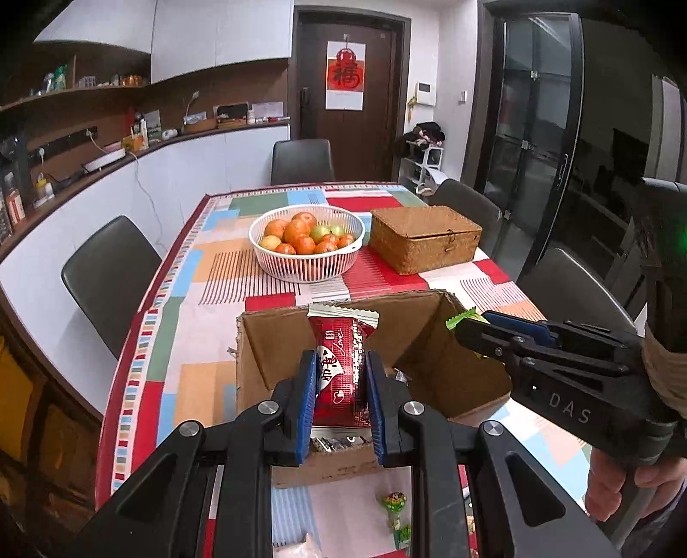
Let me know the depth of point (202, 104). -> Approx. 56.1 inches
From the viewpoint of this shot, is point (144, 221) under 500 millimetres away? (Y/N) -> N
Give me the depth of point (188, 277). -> Approx. 20.6 inches
